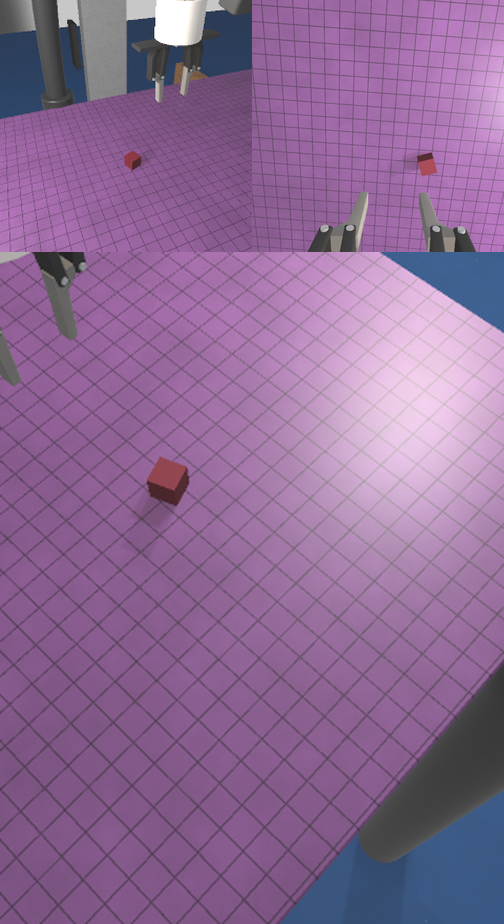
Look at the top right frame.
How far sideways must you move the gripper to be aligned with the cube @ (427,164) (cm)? 4.9 cm to the right
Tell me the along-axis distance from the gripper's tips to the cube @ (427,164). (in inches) about 5.7 in
